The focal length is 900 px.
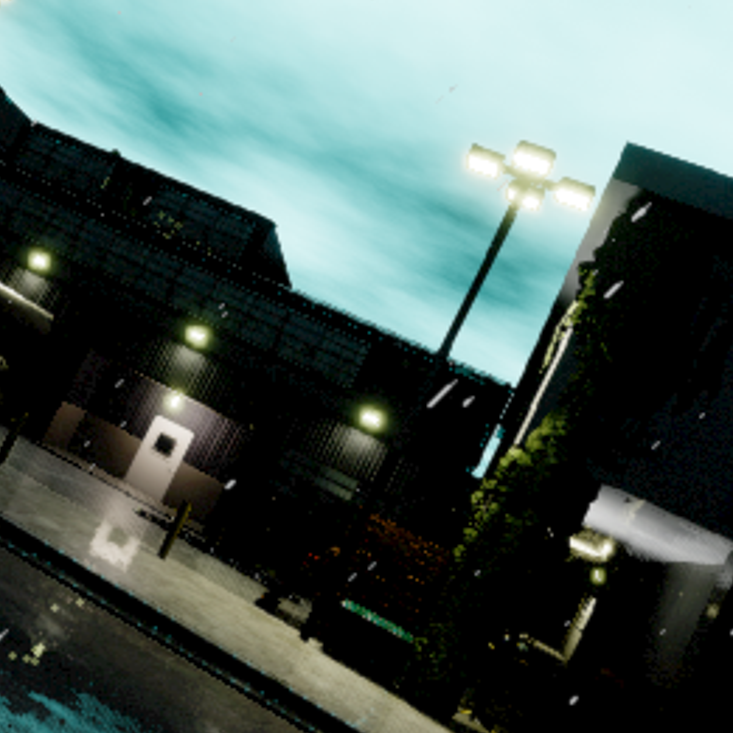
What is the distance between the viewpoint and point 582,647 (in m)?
26.1

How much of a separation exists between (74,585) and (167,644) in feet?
5.14

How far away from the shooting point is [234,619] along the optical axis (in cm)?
1501

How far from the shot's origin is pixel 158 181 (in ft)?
105

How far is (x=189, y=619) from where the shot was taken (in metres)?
13.1

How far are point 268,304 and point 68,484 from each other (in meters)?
8.95

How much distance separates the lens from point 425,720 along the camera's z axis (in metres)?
15.4

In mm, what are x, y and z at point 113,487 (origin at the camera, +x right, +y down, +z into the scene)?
(-7739, 3641, 26348)

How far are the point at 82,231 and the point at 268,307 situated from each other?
6964mm

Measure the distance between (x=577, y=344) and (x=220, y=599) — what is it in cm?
793

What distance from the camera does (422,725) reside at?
14750mm

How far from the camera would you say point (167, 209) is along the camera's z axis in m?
32.0

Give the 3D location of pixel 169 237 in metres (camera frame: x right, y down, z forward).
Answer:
(-6.62, -4.31, 29.02)

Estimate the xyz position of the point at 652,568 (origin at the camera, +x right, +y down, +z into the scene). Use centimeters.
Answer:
(708, 517, 2489)

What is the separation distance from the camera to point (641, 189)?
55.8 ft

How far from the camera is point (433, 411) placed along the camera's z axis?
26.7 meters
